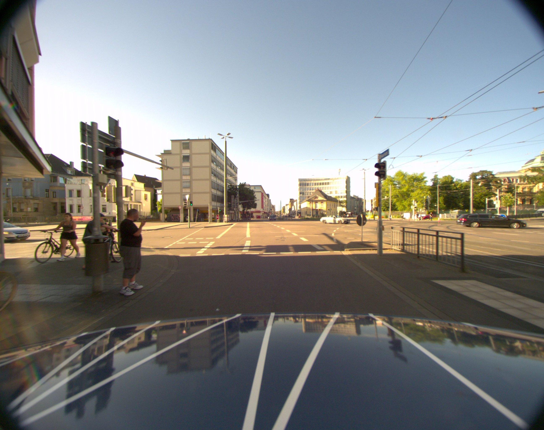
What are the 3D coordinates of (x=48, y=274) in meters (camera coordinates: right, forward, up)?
(-6.63, 5.63, -1.68)

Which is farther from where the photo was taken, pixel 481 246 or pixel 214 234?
pixel 214 234

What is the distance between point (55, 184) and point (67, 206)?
6007 mm

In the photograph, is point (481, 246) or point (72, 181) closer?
point (481, 246)

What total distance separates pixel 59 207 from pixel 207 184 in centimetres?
4054

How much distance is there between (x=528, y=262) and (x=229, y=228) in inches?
829

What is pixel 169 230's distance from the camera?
20674 mm

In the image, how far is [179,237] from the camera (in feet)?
48.9

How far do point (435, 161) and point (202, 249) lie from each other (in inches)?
868

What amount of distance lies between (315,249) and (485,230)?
732 inches

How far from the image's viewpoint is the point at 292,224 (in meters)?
25.3

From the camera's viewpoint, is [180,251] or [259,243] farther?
[259,243]

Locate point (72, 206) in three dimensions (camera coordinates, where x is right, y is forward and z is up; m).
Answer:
(-55.41, 52.68, 2.93)

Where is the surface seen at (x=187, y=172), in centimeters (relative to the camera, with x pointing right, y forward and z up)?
(-2021, 4505, 1042)

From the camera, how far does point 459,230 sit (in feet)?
53.2

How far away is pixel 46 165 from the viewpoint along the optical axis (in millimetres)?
7388

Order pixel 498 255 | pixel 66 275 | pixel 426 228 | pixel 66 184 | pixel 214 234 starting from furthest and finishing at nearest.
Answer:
pixel 66 184, pixel 426 228, pixel 214 234, pixel 498 255, pixel 66 275

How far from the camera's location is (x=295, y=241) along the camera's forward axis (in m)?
11.5

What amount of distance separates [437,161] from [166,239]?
977 inches

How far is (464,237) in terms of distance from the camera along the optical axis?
39.2 ft

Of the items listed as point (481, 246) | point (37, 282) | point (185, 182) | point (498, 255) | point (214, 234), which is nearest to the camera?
point (37, 282)

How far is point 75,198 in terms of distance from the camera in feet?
150

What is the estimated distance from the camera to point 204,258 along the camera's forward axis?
782 cm
